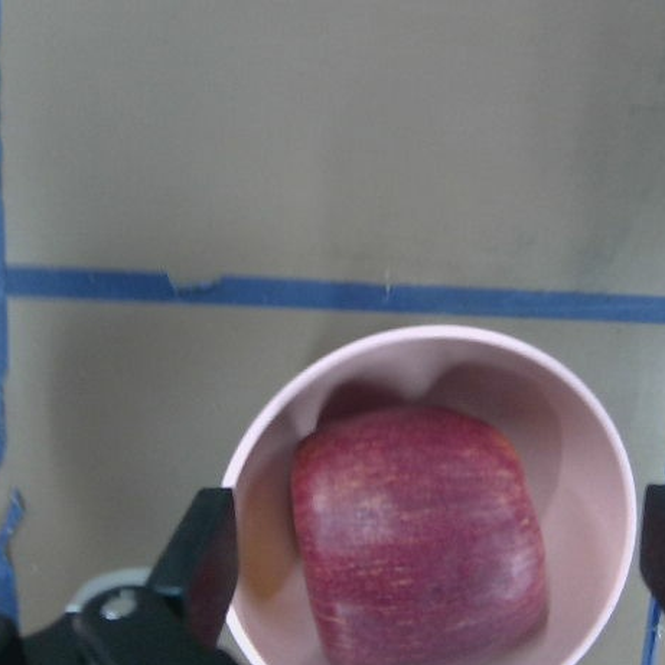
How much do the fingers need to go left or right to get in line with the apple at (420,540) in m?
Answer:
Left: 0.003 m
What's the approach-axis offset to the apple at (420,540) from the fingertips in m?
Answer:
0.016 m
